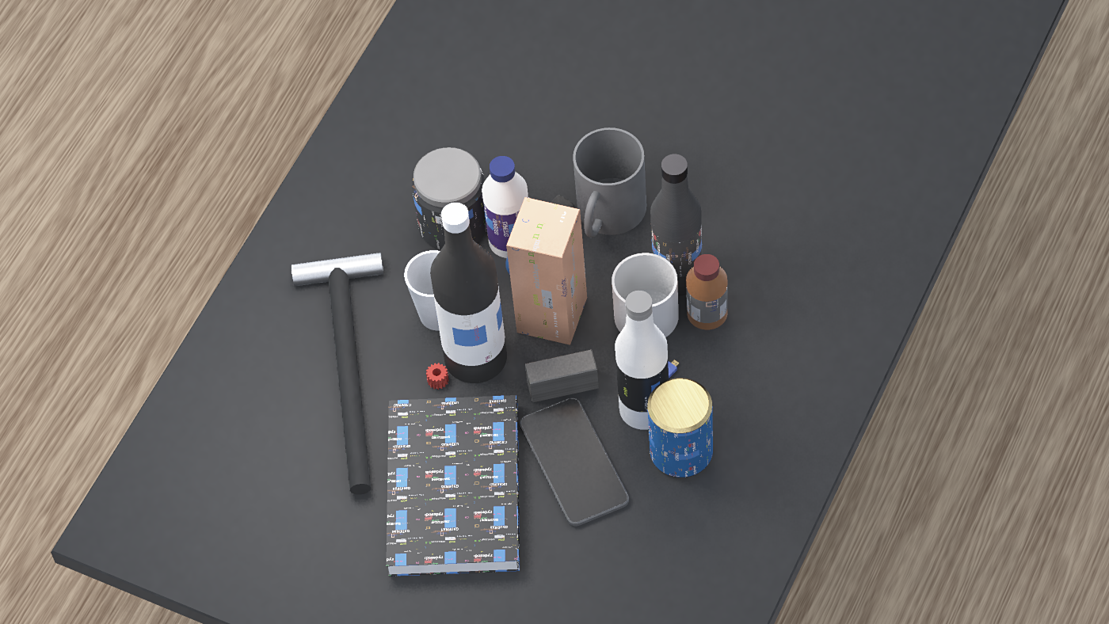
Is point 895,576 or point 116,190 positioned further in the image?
point 116,190

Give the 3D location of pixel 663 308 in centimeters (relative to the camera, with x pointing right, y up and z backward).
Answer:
(12.9, 0.4, -342.6)

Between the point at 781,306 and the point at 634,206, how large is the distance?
21.9cm

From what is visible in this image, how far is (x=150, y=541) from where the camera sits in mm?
3368

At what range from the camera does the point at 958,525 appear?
400.1cm

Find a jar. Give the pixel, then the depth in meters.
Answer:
(447, 186), 3.489 meters

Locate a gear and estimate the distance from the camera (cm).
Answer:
[437,376], 344.7 cm

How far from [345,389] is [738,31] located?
2.384 ft

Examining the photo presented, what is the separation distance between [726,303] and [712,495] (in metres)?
0.249

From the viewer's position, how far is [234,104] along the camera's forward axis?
4.468 m

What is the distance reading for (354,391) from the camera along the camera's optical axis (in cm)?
343.6

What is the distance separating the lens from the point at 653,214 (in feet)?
11.170

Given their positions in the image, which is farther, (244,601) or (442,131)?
(442,131)

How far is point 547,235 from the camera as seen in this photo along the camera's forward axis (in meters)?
3.343

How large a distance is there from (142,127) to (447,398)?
121.3cm

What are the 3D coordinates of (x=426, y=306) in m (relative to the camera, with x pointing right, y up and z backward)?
(-0.153, 0.007, -3.449)

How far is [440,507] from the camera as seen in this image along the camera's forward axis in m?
3.342

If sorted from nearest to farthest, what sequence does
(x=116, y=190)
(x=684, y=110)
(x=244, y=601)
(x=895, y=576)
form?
(x=244, y=601) → (x=684, y=110) → (x=895, y=576) → (x=116, y=190)

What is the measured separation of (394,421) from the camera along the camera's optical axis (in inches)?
134.20
